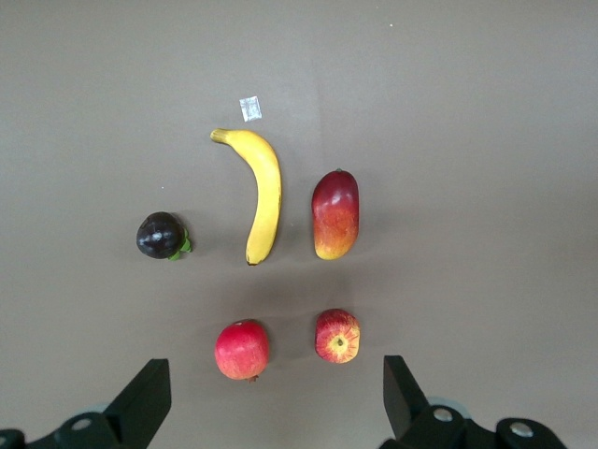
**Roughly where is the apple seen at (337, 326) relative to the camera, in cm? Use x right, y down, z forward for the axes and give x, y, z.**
4.9, 13.4, 49.2

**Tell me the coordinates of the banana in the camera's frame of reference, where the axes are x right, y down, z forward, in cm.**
-6.7, -10.8, 47.0

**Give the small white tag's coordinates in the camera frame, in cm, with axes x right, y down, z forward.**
-7.0, -16.6, 48.7

